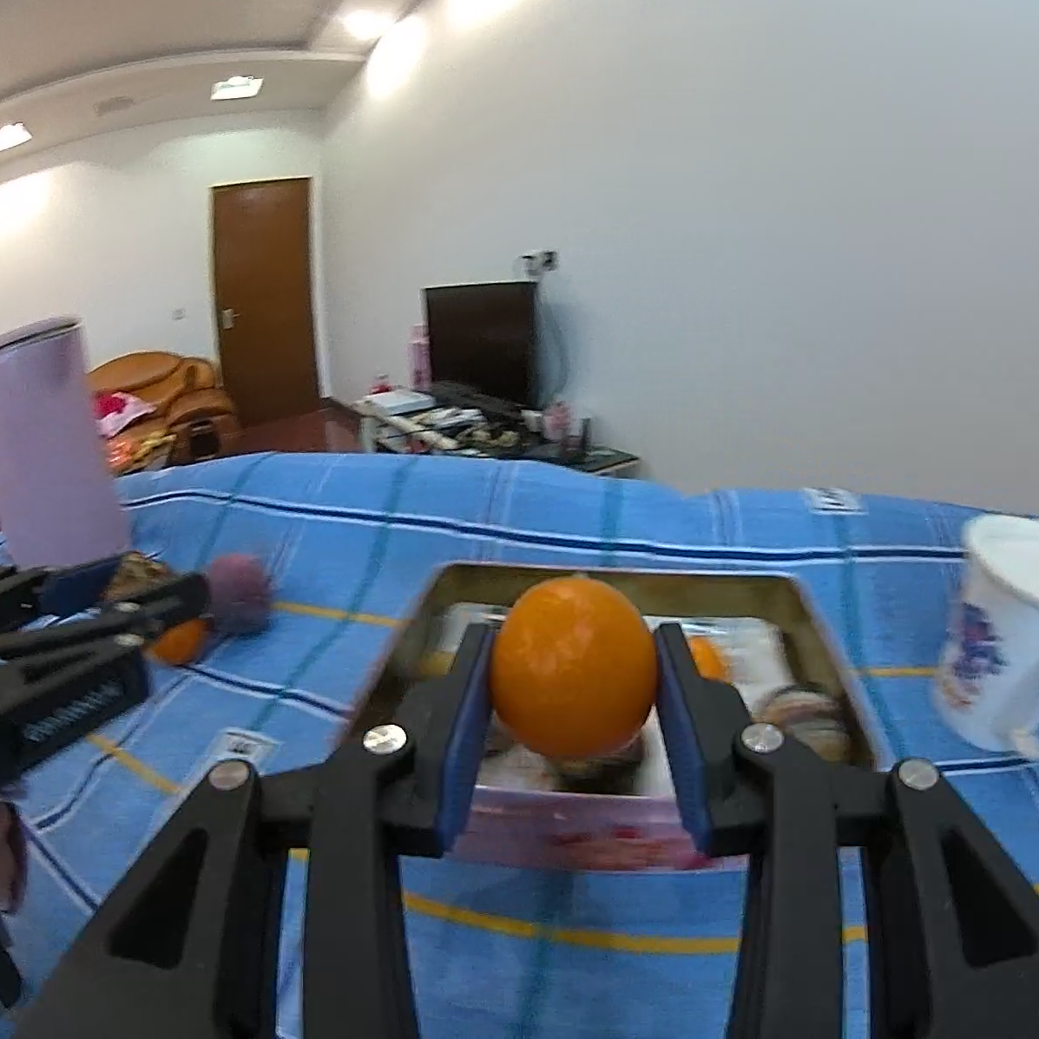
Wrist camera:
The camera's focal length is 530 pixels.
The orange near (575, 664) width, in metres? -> 0.034 m
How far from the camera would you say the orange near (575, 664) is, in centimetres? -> 9.9 cm
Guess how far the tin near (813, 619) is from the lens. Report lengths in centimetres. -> 23.6 cm
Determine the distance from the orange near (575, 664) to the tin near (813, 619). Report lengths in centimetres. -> 18.3 cm
